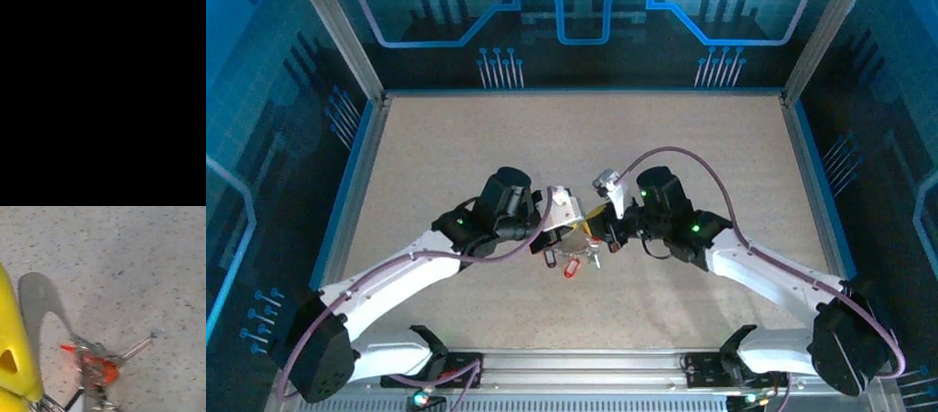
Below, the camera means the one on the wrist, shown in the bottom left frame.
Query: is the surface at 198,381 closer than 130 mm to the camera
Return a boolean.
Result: False
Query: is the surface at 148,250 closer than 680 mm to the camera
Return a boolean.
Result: True
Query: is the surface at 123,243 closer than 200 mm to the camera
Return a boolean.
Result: False
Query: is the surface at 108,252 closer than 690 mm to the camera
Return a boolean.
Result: True
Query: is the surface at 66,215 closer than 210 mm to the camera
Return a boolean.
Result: False
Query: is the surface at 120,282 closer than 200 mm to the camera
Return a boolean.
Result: False
